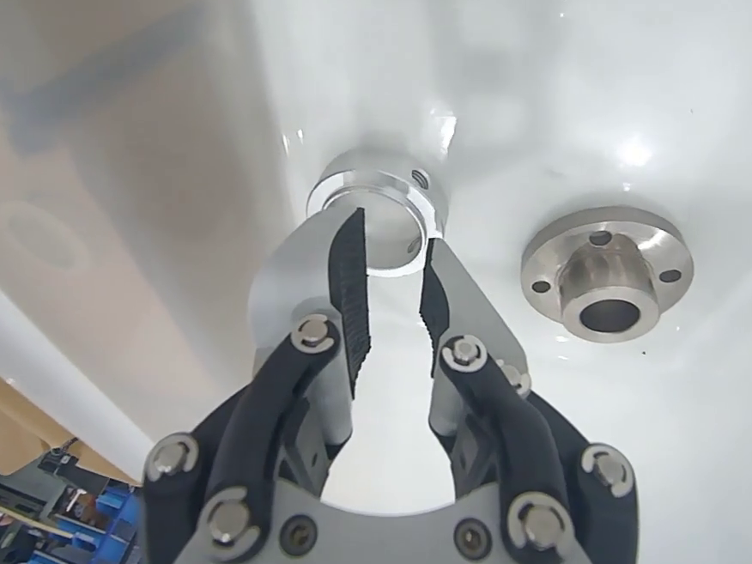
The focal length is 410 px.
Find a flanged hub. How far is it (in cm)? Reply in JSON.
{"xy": [607, 286], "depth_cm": 12.7}
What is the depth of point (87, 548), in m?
4.003
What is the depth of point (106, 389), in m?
0.093
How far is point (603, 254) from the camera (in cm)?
13.2
